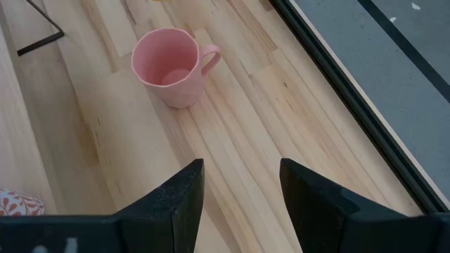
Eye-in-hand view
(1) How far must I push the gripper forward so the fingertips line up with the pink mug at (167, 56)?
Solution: Close to 26.6 cm.
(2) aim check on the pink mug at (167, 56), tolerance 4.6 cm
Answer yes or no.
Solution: No.
